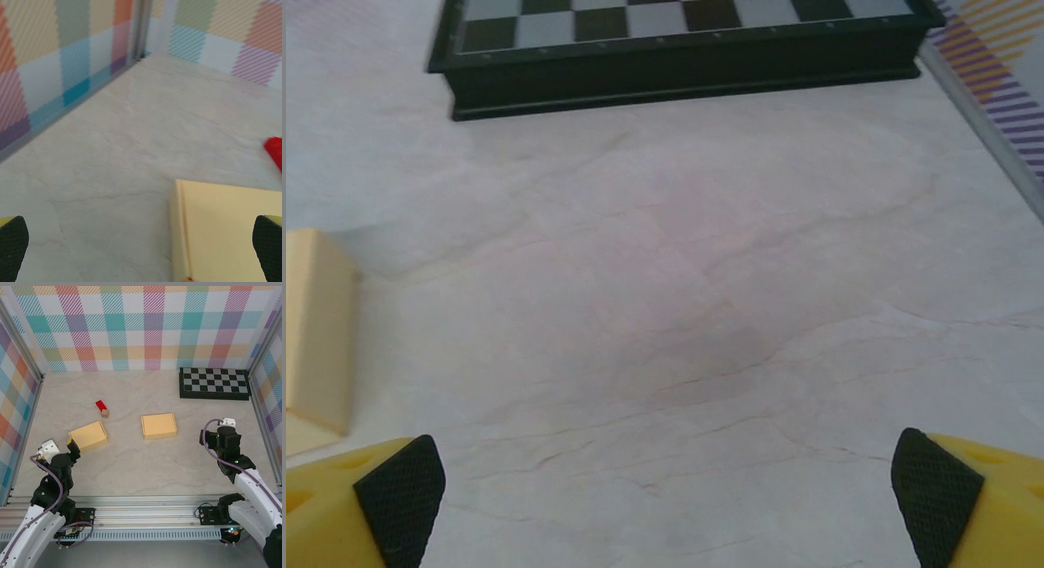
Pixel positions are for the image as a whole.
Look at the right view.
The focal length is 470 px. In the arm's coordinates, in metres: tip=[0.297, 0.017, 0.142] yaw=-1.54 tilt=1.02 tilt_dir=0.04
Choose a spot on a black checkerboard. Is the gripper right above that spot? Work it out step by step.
Black checkerboard: pixel (676, 36)
Spot straight below the gripper: (673, 525)
Offset right in the picture ≈ 0.009 m
Offset up in the picture ≈ 0.299 m
Picture right, in the arm's axes = (cos(yaw), sin(yaw)) = (cos(-1.54), sin(-1.54)) = (0.031, -1.000)
Picture up, in the arm's axes = (-sin(yaw), cos(yaw)) = (1.000, 0.031)
Move = offset right * picture right + offset up * picture up = 0.009 * (0.031, -1.000) + 0.299 * (1.000, 0.031) = (0.299, 0.000) m
Target = tip + move = (0.297, 0.017) + (0.299, 0.000) = (0.596, 0.017) m
Length of the move = sqrt(0.299^2 + 0.000^2) = 0.299 m
Lined up (within 0.02 m)? 0.299 >= 0.02, so no
